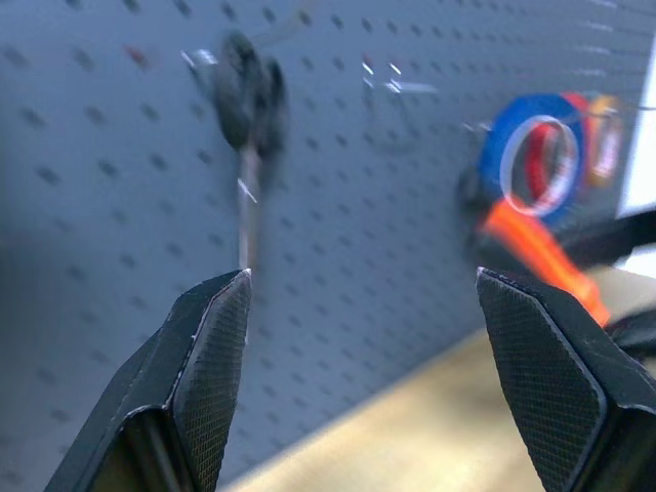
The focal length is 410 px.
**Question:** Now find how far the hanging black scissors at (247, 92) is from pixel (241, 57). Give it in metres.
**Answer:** They're about 0.019 metres apart.

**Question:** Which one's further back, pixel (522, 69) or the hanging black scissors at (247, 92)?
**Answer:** Pixel (522, 69), I'd say.

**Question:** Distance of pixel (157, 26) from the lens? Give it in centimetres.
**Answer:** It's roughly 20.0 centimetres from the lens.

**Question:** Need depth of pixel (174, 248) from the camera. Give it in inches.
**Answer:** 9.2 inches from the camera.

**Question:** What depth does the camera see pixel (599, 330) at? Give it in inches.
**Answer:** Its depth is about 2.8 inches.

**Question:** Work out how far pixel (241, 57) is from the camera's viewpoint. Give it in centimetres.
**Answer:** Close to 22.5 centimetres.

